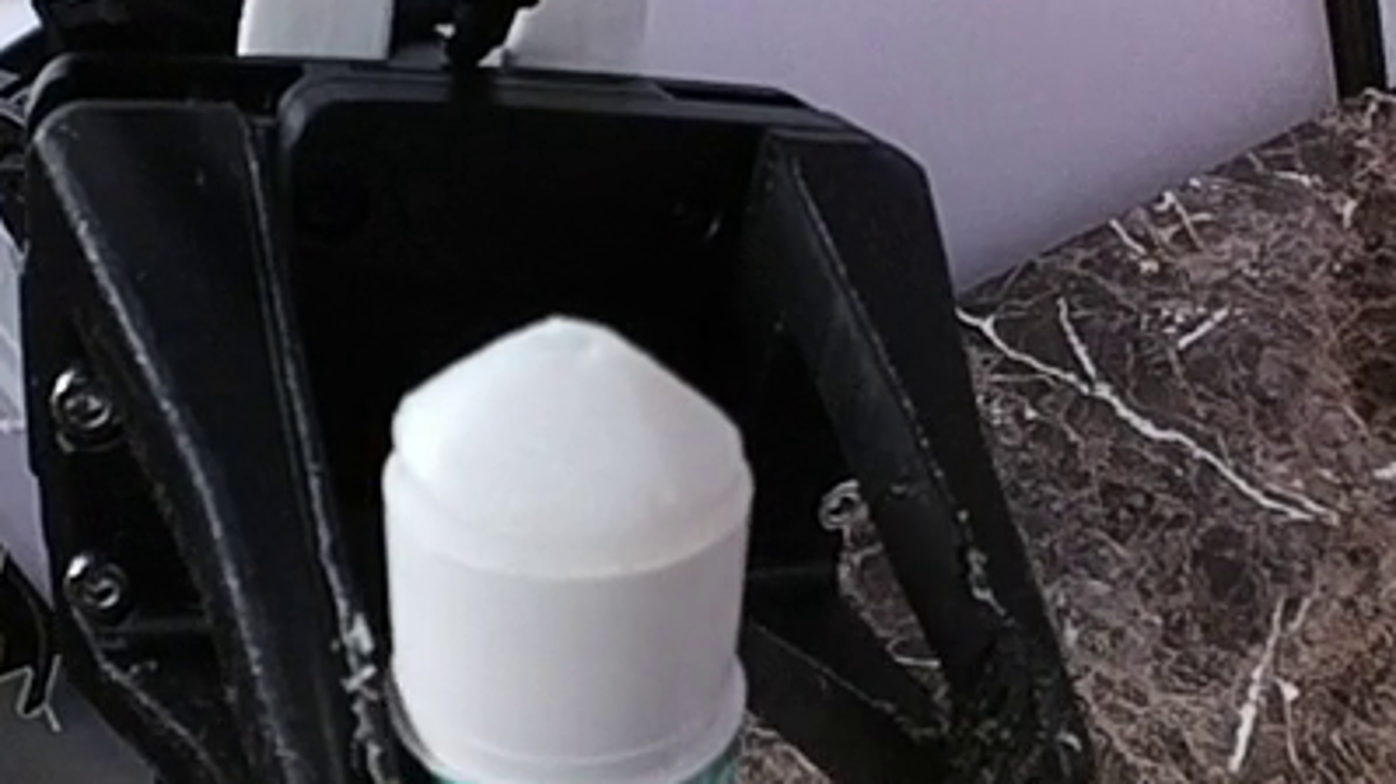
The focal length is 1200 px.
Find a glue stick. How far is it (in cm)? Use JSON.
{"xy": [565, 491], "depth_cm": 5.9}
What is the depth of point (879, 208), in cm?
12.6
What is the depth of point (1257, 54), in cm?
70.3
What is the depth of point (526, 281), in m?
0.13
